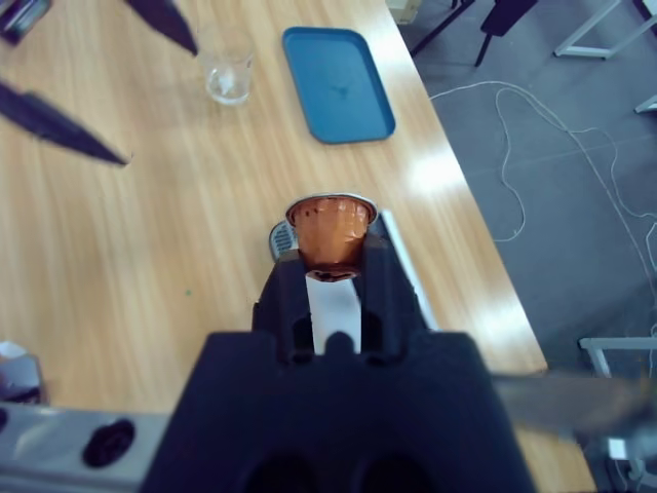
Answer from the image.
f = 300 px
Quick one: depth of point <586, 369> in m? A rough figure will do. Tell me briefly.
1.6 meters or so.
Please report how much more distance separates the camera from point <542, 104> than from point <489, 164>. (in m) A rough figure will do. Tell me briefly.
By about 0.3 meters.
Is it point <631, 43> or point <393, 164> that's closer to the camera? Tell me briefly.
Looks like point <393, 164>.
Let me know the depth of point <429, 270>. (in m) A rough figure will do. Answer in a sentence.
Its depth is about 0.5 meters.
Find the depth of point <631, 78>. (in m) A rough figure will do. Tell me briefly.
Somewhere near 2.6 meters.
